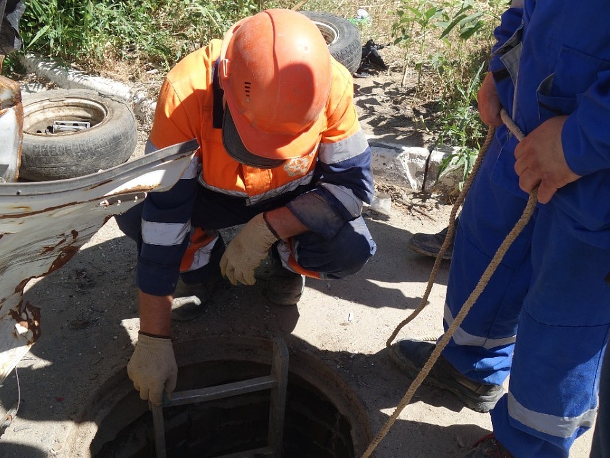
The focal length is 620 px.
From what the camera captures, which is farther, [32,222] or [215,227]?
[215,227]

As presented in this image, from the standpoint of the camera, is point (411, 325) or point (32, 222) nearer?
point (32, 222)

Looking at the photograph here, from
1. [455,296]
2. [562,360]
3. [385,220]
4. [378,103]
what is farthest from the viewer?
[378,103]

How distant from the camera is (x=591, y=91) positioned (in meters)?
1.49

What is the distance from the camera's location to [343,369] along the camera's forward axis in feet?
8.86

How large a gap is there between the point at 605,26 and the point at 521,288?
938 millimetres

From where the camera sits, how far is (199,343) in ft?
9.25

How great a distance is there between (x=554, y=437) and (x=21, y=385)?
78.0 inches

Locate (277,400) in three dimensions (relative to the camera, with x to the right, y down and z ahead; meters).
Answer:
(-0.12, 0.75, 2.73)

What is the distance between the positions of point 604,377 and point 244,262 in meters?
1.44

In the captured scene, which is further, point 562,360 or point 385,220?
point 385,220

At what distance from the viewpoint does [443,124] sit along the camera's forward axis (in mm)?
3920

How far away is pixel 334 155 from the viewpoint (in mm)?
2376

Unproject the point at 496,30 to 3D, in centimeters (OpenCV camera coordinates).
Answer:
(64, -66, 207)

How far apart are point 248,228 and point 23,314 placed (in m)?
0.89

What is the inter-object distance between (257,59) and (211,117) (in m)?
0.39

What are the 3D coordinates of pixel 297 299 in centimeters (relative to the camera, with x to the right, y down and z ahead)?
(-3, 33, 297)

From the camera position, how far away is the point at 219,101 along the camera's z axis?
2.17 metres

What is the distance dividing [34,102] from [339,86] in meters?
2.66

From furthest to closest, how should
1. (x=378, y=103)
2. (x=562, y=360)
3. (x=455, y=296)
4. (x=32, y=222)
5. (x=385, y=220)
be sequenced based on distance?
(x=378, y=103), (x=385, y=220), (x=455, y=296), (x=562, y=360), (x=32, y=222)

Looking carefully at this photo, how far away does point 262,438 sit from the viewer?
3377 millimetres

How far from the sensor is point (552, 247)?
177cm

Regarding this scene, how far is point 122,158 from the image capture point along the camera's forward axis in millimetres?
4019
